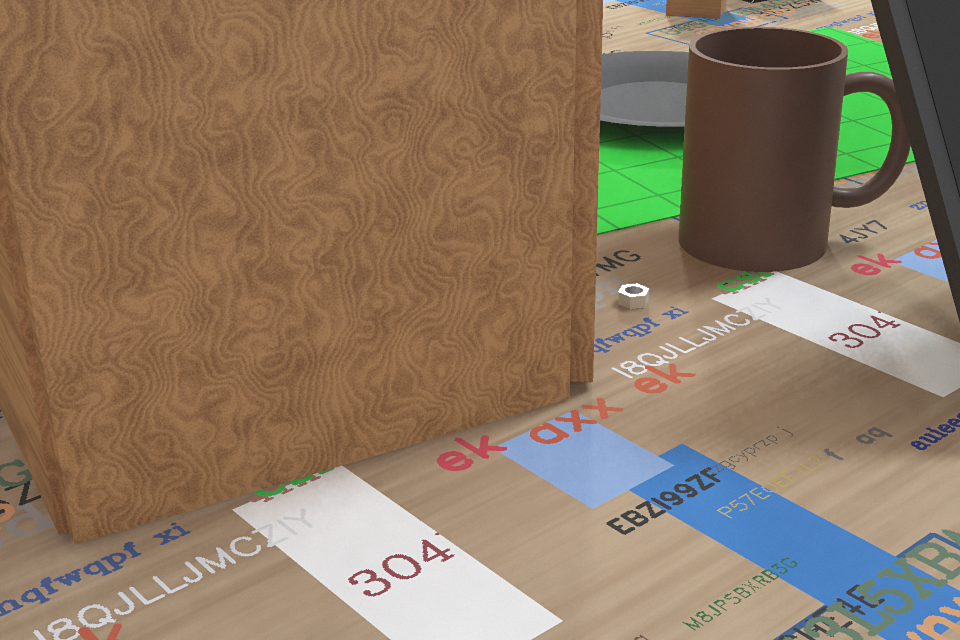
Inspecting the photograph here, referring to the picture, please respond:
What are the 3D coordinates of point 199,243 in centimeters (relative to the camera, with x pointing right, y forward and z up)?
(-9.3, 45.5, 2.5)

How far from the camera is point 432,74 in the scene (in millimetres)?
472

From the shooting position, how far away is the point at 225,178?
45.0cm

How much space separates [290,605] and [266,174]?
0.466 ft

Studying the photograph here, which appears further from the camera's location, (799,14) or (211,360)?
(799,14)

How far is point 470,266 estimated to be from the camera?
512 millimetres

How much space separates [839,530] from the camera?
48.0cm

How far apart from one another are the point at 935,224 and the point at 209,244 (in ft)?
0.888

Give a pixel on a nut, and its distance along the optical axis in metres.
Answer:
(633, 296), 0.634 metres

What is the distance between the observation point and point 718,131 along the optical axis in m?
0.650

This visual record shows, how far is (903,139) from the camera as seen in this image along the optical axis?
673 mm

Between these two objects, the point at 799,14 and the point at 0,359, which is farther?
the point at 799,14

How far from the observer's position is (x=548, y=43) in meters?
0.490

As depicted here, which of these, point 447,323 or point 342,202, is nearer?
point 342,202

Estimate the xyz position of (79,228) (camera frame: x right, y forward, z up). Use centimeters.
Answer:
(-12.6, 43.3, 2.9)

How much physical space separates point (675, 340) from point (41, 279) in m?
0.286

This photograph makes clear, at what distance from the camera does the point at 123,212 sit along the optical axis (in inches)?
17.24

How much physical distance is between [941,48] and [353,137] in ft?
0.752
